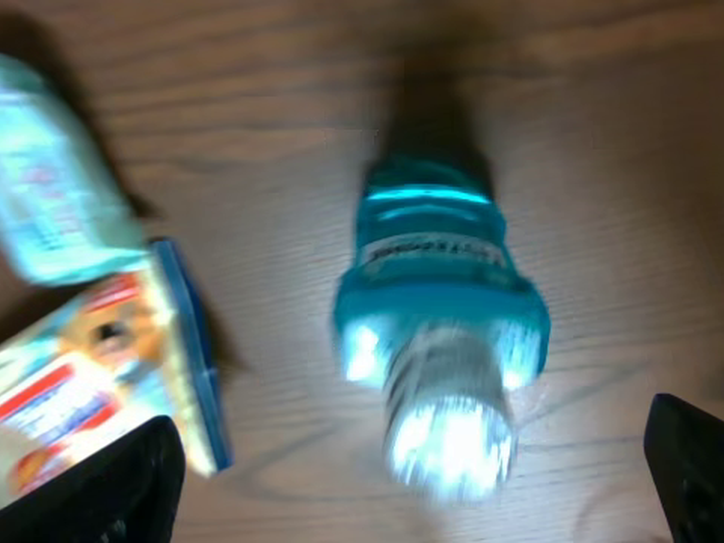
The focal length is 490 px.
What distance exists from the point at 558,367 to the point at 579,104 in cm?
16.0

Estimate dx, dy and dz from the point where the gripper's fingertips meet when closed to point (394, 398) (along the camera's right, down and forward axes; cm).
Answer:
(0.1, -0.1, 3.2)

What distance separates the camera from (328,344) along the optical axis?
31.3 centimetres

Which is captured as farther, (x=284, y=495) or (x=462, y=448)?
(x=284, y=495)

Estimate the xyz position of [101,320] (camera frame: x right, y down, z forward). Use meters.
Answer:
(-0.145, 0.027, 0.285)

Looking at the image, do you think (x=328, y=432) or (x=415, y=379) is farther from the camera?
(x=328, y=432)

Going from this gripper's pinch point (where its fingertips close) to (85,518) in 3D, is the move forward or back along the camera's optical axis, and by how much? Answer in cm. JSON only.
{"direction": "back", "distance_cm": 2.2}

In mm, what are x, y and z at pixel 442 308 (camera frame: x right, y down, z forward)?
(25, 11, 146)

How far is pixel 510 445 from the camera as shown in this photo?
11.5 centimetres

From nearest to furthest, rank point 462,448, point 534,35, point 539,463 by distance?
point 462,448 → point 534,35 → point 539,463

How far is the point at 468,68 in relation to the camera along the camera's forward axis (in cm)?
24.1

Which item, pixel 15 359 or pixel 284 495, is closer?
pixel 15 359

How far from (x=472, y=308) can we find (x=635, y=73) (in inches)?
6.89

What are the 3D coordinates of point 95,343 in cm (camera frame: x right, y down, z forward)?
(-14.8, 4.0, 28.4)

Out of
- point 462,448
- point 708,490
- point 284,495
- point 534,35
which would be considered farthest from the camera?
point 284,495

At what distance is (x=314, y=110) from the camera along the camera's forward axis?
0.255 m

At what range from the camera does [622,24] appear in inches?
8.89

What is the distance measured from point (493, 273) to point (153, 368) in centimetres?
21.5

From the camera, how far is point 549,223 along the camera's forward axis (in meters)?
0.268

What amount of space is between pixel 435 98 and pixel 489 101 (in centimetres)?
2.8

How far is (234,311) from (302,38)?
0.162 meters

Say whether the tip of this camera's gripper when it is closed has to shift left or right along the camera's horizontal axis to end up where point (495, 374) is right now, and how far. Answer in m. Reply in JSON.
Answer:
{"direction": "right", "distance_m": 0.028}

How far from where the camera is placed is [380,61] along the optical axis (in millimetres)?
243

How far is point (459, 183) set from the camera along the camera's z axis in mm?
254

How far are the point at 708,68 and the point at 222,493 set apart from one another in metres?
0.411

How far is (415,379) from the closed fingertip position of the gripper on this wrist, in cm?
3.1

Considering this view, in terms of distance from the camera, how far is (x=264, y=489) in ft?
1.208
